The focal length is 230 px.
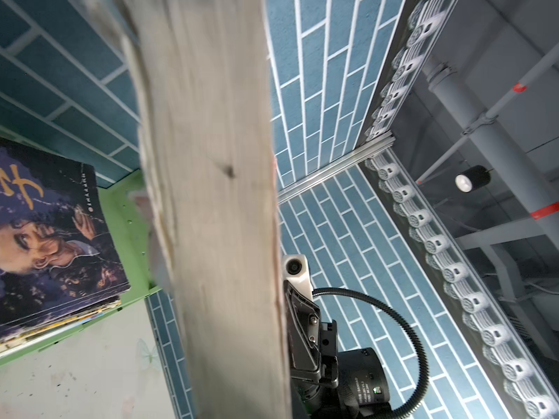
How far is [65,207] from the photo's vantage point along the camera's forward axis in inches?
8.29

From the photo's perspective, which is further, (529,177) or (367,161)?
(529,177)

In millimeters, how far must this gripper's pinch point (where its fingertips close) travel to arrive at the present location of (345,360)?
192

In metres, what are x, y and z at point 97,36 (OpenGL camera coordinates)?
(-0.186, 0.165, -0.228)

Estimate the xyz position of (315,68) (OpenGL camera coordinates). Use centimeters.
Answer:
(5.5, 21.5, -41.1)

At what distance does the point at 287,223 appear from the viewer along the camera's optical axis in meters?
0.80

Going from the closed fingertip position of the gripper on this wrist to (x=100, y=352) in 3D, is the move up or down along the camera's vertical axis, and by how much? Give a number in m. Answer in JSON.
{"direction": "down", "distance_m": 0.275}

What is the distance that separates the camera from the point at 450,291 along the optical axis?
0.68 m

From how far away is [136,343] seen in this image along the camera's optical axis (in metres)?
0.63

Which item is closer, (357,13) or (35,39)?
(35,39)

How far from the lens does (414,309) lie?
0.68 meters

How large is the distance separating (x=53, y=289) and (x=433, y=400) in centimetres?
84.2

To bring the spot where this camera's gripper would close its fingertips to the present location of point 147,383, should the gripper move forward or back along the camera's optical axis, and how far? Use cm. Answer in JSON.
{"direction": "back", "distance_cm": 2.2}

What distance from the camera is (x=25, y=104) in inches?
9.36

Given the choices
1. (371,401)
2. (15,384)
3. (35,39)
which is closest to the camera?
(371,401)

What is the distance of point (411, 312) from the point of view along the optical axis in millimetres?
682

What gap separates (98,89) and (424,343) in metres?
0.86

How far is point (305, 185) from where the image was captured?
80.4 centimetres

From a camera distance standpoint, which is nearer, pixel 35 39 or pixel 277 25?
pixel 35 39

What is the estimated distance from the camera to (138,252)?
1.310 ft

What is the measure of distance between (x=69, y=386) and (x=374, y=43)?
2.766 feet

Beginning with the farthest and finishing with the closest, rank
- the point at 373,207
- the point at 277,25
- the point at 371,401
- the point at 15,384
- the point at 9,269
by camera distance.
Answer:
the point at 373,207, the point at 15,384, the point at 277,25, the point at 9,269, the point at 371,401

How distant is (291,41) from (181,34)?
345 millimetres

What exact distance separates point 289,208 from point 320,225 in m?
0.12

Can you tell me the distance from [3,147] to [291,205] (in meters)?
0.69

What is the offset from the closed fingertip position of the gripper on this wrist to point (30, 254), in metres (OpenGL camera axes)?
(-0.191, 0.023, -0.073)

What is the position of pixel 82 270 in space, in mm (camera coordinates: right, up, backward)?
(-193, -56, -205)
